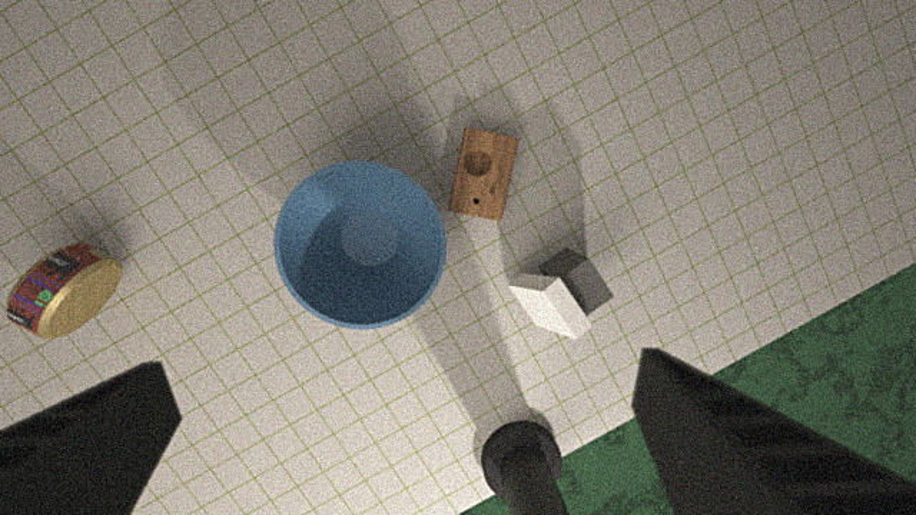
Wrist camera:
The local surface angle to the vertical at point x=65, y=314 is 0°.
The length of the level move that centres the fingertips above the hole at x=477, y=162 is 8.3cm.
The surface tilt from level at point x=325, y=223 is 53°.
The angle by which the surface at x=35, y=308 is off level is 2°.
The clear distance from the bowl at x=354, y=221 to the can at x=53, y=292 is 15.9cm.
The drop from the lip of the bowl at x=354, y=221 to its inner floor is 6.5cm.
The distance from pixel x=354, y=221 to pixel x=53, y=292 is 24.9cm.
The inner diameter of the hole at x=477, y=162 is 2.7cm.
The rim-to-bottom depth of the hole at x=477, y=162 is 1.1cm.
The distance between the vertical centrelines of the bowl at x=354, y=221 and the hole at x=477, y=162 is 13.1cm.
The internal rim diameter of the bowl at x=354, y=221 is 13.8cm.
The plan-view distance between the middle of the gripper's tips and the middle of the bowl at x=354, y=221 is 5.1cm.
